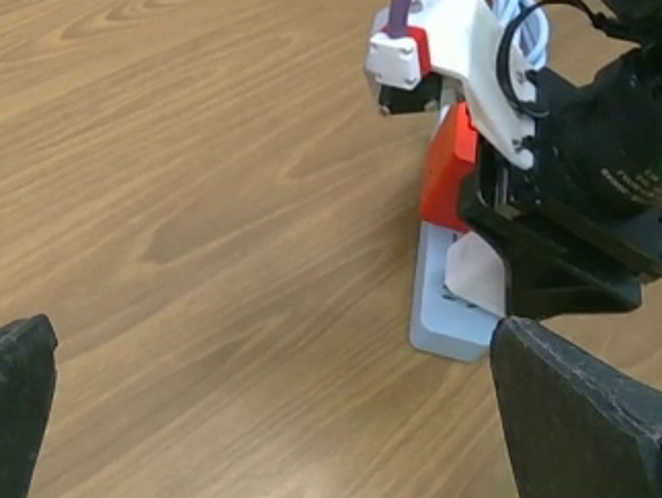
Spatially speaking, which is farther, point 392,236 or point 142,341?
point 392,236

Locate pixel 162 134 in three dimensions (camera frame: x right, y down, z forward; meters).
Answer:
(-0.104, -0.071, 0.493)

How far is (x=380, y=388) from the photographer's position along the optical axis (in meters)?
0.432

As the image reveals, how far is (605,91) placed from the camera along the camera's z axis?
312mm

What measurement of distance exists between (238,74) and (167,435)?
25.5 centimetres

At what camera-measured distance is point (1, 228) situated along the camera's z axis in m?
0.430

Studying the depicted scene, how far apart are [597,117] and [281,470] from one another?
0.219 m

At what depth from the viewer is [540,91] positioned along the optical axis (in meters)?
0.344

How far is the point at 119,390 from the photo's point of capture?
39.6 cm

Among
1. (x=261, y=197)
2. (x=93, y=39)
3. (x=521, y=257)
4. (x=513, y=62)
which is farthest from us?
(x=93, y=39)

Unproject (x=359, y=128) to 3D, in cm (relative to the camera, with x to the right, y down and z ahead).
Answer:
(1.9, -8.0, 53.4)

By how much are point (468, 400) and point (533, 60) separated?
0.874ft

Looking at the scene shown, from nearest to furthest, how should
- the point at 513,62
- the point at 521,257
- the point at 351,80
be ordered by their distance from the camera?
the point at 513,62 → the point at 521,257 → the point at 351,80

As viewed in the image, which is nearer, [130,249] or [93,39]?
[130,249]

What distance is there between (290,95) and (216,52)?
6.0cm

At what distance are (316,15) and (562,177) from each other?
0.316 m

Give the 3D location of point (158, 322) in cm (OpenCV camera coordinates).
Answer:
(-9.1, 3.9, 42.2)

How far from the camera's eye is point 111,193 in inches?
18.08

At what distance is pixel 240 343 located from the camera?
426mm

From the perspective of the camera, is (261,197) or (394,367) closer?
(394,367)

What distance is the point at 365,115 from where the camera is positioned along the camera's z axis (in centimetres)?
54.3

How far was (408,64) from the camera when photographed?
29.7cm

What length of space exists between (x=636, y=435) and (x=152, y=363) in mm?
345
